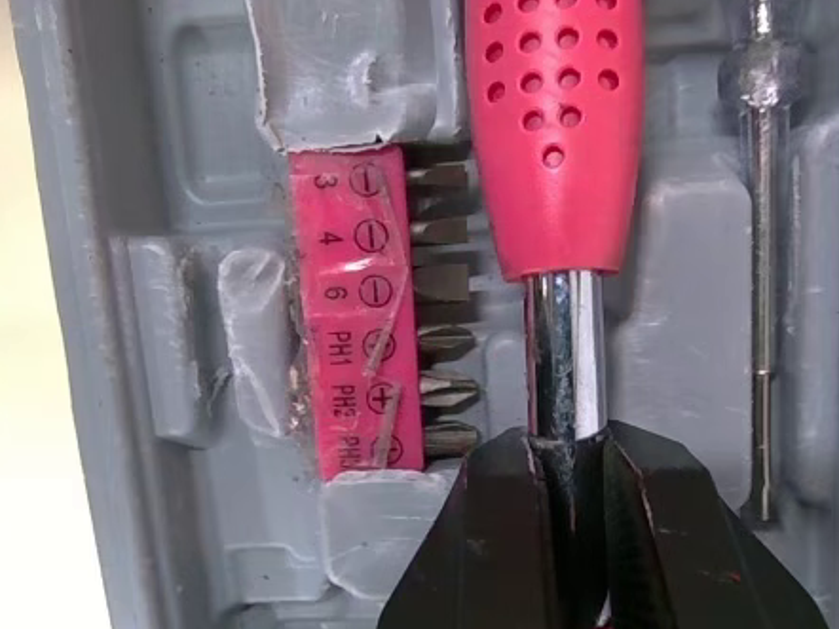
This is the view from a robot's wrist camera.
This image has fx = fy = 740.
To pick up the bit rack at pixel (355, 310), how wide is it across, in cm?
Roughly 1.5 cm.
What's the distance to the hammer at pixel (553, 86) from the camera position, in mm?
Roughly 88 mm from the viewpoint.
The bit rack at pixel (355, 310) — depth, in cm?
10.5 cm from the camera.
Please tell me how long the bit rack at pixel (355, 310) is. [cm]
Best guess, 4.5 cm.
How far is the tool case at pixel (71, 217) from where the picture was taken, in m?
0.104 m, roughly.
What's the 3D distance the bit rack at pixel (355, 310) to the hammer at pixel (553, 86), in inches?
~1.6 in
